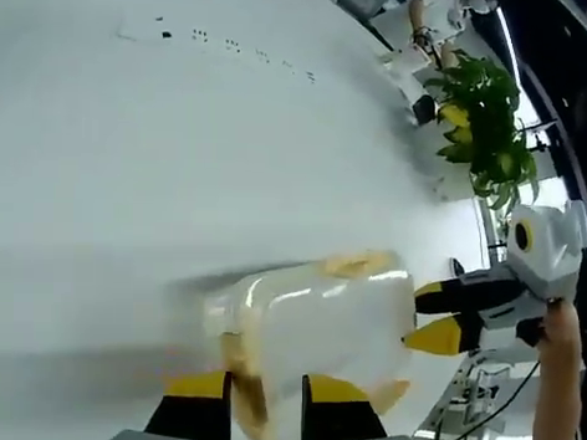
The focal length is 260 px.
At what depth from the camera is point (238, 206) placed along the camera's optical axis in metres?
0.209

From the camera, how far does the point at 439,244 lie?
539 millimetres

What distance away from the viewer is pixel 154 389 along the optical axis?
12.6cm

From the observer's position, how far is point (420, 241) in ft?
1.488

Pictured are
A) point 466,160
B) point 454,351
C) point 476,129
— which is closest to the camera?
point 454,351

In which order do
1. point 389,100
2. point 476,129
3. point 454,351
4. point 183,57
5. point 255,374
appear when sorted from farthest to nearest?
point 389,100 > point 476,129 > point 183,57 > point 454,351 > point 255,374

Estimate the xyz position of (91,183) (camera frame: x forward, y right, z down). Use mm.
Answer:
(136, -132, -29)

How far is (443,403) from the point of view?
2.167 meters

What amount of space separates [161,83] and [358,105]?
13.50 inches

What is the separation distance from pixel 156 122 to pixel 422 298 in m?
0.285

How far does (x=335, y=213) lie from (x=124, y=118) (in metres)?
0.228

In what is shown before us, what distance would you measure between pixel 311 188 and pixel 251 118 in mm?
95

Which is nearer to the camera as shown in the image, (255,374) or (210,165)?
(255,374)

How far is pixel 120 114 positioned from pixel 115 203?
7.5 centimetres

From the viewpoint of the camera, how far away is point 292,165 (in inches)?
10.50

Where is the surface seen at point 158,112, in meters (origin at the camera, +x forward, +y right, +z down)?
(0.183, -0.107, -0.092)

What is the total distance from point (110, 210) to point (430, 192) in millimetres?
637

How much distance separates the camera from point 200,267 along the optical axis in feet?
0.573

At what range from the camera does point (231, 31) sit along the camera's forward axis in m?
0.273

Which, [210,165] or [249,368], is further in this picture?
[210,165]

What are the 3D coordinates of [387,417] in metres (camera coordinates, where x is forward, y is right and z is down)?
(0.277, 0.143, 0.270)

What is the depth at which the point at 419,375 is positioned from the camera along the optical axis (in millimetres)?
359

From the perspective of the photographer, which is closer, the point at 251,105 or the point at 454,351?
the point at 454,351
